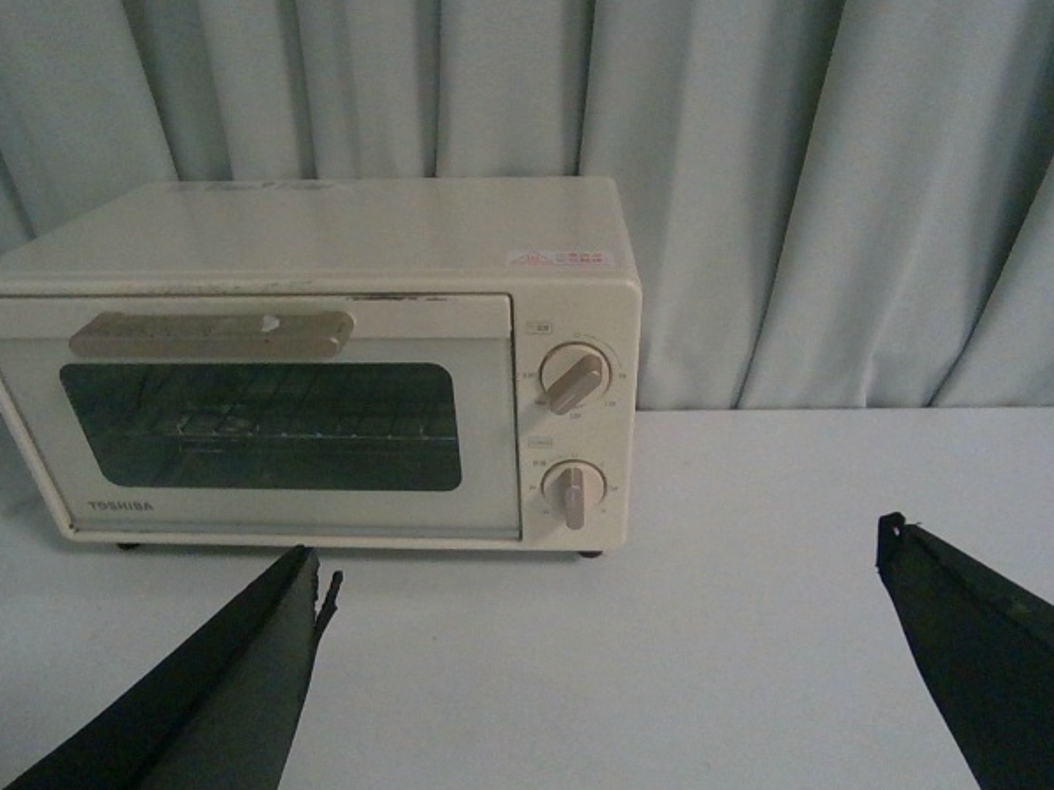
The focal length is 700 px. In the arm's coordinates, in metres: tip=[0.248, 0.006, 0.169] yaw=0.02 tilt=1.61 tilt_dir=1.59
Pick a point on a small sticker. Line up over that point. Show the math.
Small sticker: pixel (518, 257)
Where the gripper would land: below the picture
Gap right in the picture: about -0.009 m
Gap up in the picture: about 0.259 m
Picture right, in the arm's axes = (cos(yaw), sin(yaw)) = (cos(0.02), sin(0.02)) = (1.000, 0.020)
Picture up, in the arm's axes = (-sin(yaw), cos(yaw)) = (-0.020, 1.000)
Move = gap right * picture right + gap up * picture up = -0.009 * (1.000, 0.020) + 0.259 * (-0.020, 1.000) = (-0.014, 0.259) m
Goal = tip + move = (0.248, 0.006) + (-0.014, 0.259) = (0.234, 0.265) m
Distance to move = sqrt((-0.014)^2 + 0.259^2) = 0.259 m
Lined up before the move (within 0.02 m)? 0.259 >= 0.02, so no
